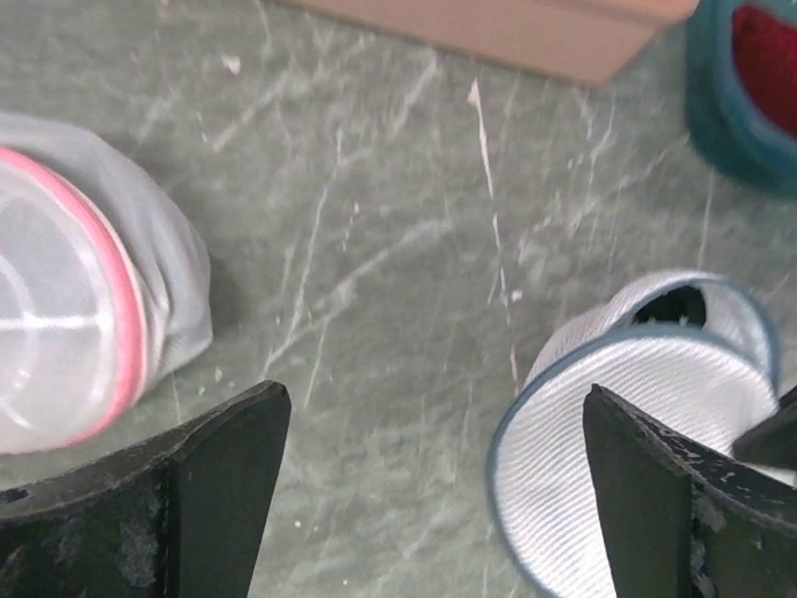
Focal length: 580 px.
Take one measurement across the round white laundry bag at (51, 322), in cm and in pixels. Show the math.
Physical span: about 15.6 cm
Edge pixels: (51, 122), (51, 448)
Apparent span = 448 - 122 = 326 px
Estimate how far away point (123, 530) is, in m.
0.07
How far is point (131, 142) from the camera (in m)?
0.38
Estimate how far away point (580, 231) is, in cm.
44.2
